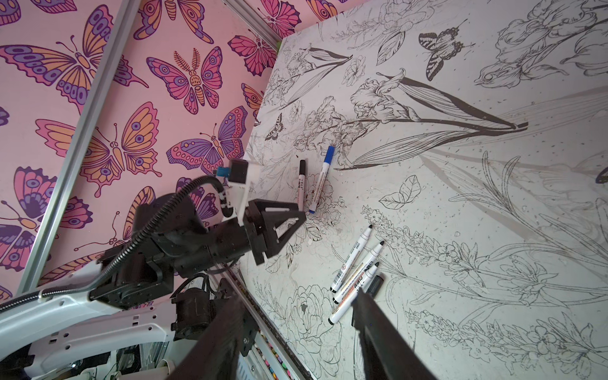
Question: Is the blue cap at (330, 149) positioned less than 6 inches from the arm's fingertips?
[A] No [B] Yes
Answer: A

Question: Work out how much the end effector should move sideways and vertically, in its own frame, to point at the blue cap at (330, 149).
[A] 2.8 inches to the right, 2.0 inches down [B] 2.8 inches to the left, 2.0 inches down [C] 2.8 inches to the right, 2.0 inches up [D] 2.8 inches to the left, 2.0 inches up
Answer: A

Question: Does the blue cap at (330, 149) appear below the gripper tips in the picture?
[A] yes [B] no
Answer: B

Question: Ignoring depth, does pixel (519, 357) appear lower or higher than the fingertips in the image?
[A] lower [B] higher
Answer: A

